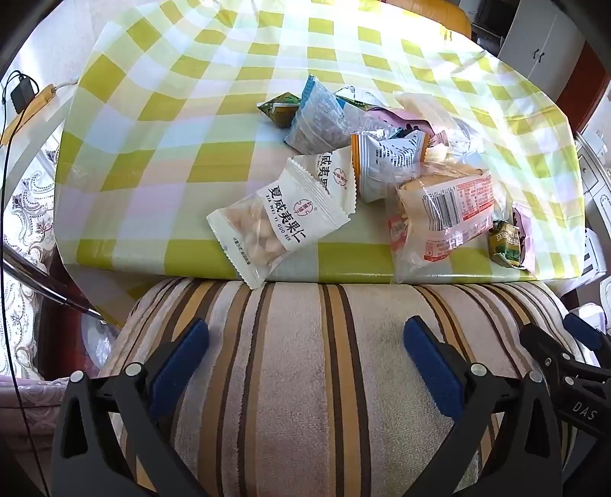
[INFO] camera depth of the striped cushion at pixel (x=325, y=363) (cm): 9.5
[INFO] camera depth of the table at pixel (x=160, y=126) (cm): 21.2
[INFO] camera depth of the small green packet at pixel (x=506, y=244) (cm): 16.5
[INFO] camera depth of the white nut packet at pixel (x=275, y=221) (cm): 14.6
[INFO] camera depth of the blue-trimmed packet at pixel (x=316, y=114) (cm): 15.9
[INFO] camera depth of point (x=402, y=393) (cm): 8.1
